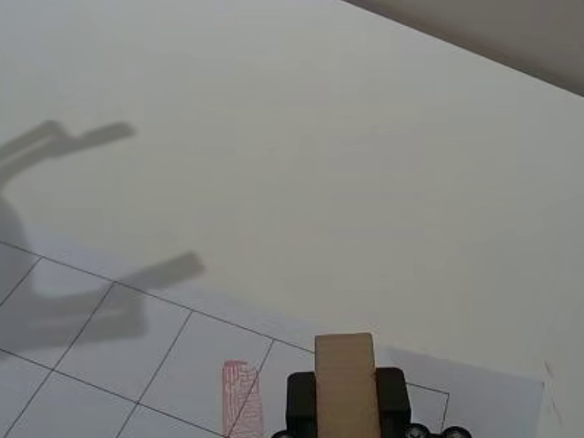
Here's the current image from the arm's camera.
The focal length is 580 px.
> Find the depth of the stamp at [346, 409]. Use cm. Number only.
15.3
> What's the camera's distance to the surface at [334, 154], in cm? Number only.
25.1
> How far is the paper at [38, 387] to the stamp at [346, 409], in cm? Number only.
11.2
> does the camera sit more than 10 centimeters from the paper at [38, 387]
yes
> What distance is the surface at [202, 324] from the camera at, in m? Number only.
0.209
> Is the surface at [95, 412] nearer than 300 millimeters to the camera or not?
yes
